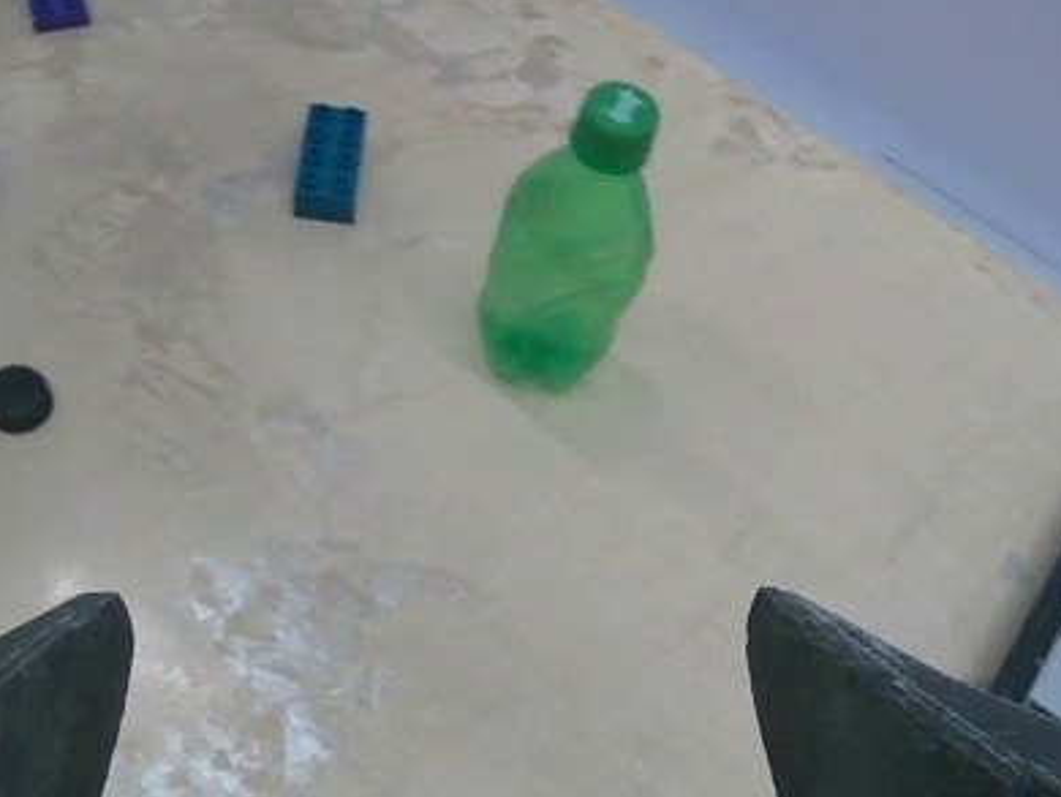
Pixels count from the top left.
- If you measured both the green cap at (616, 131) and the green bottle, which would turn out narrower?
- the green cap
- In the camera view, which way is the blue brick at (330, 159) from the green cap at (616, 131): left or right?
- left
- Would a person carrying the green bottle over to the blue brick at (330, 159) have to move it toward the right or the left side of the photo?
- left
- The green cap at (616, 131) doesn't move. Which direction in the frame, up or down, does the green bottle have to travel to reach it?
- up
